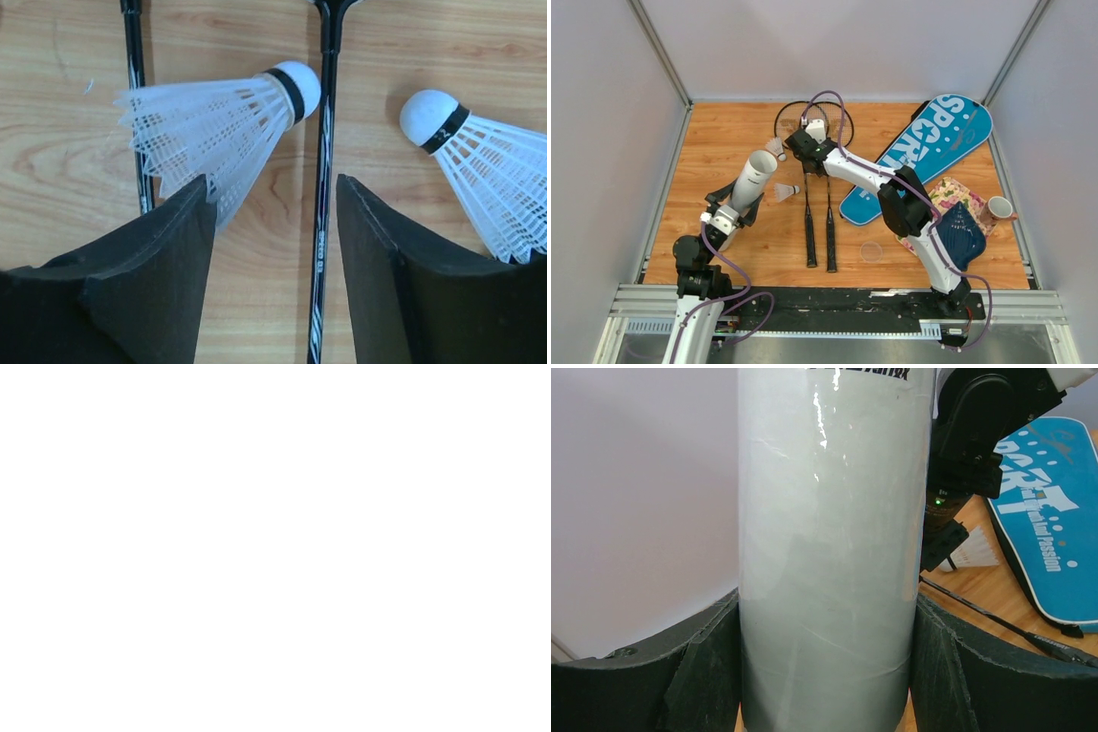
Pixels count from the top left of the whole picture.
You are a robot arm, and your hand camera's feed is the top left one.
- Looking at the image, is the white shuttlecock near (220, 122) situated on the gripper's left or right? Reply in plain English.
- The white shuttlecock near (220, 122) is positioned to the gripper's left.
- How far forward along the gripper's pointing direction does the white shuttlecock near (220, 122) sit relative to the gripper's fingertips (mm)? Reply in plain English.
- Ignoring sideways offset, the white shuttlecock near (220, 122) is ahead of the fingertips along the tool axis by 27 millimeters.
